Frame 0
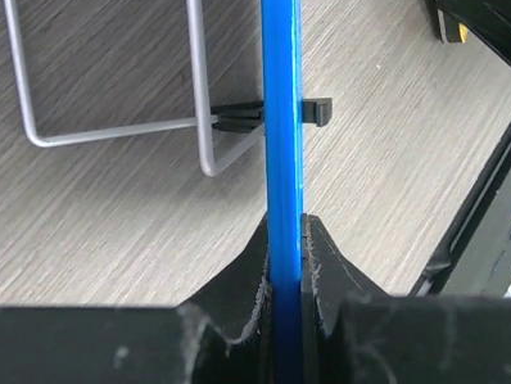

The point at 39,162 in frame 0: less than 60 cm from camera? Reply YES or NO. YES
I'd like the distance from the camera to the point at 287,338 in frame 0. I'd estimate 9.7 cm.
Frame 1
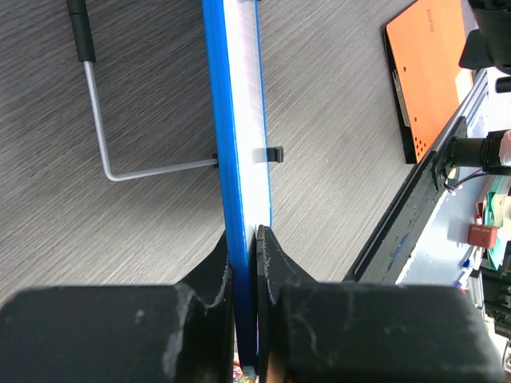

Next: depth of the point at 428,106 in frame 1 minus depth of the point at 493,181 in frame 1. Around -38.9 cm, I think.
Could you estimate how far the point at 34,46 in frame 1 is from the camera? Somewhere near 19.1 cm.
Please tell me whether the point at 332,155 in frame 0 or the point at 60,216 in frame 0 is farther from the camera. The farther one is the point at 332,155 in frame 0.
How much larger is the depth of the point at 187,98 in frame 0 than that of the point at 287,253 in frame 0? That's about 17.9 cm.
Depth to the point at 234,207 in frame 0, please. Approximately 30.9 cm.
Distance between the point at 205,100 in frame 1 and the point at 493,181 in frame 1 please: That's roughly 101.5 cm.
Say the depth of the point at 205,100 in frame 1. The depth is 27.6 cm.
